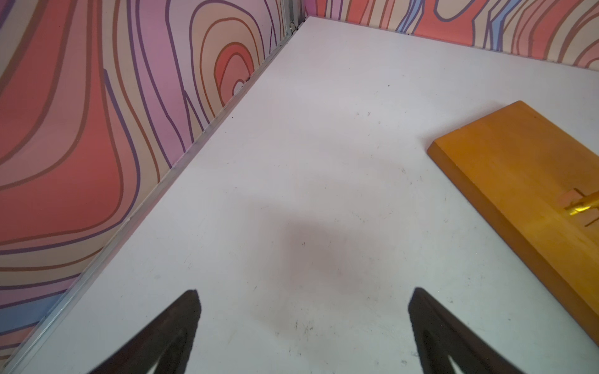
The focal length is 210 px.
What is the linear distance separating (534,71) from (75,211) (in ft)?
1.902

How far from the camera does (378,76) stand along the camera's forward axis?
29.9cm

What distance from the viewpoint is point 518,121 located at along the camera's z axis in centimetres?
21.9

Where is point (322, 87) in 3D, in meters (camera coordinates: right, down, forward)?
(0.032, -0.131, 0.296)

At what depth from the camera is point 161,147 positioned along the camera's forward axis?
28.1cm

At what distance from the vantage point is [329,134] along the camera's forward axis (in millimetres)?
256

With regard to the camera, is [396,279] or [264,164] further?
[264,164]

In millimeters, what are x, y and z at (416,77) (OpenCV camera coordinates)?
(164, -143, 292)

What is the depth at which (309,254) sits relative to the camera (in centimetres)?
19.5

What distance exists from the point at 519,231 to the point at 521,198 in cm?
3.0

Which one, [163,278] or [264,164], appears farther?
[264,164]

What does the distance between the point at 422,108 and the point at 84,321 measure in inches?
15.80

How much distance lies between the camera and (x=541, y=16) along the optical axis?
0.939ft

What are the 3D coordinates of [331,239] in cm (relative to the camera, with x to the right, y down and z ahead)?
(3.0, 4.6, 19.9)

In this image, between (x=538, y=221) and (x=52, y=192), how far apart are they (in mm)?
430

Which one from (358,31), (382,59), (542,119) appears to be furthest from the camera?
(358,31)

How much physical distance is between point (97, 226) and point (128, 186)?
0.051m

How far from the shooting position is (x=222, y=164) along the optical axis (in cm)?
24.7

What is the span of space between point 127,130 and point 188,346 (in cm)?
24.3

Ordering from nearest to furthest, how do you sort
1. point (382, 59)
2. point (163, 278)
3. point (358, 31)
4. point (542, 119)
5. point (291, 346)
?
point (291, 346) < point (163, 278) < point (542, 119) < point (382, 59) < point (358, 31)

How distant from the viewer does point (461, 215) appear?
0.200m

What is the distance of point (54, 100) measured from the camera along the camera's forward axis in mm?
181
